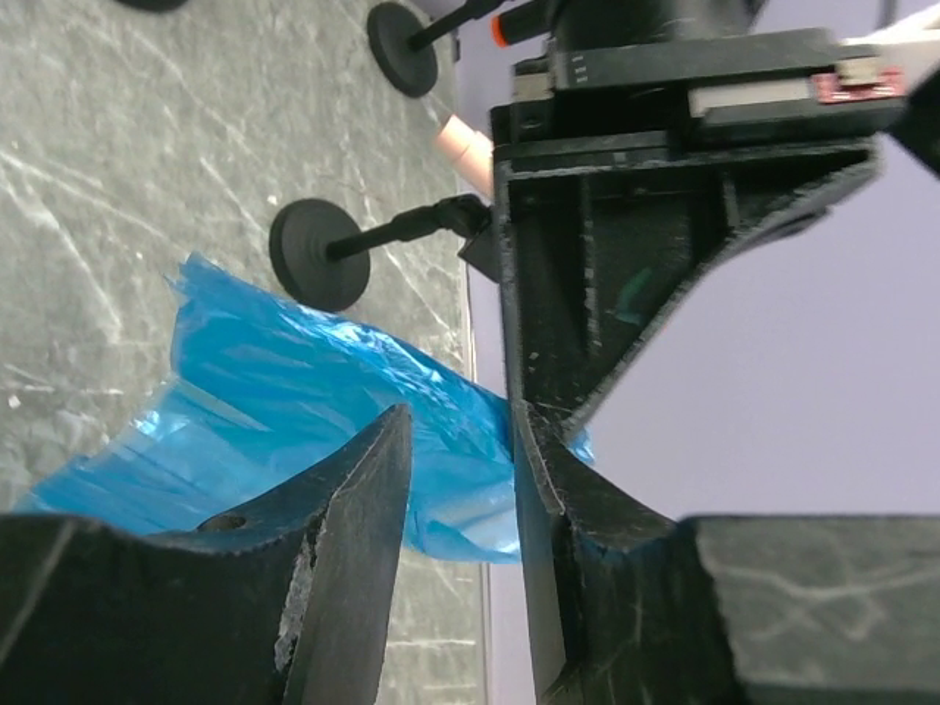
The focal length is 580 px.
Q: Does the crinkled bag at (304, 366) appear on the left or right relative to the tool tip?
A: Left!
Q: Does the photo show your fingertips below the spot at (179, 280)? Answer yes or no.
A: Yes.
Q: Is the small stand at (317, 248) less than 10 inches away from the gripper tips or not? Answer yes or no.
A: no
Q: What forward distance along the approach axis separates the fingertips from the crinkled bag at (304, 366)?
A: Approx. 0.019 metres.
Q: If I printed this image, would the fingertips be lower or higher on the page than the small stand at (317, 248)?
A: Lower.
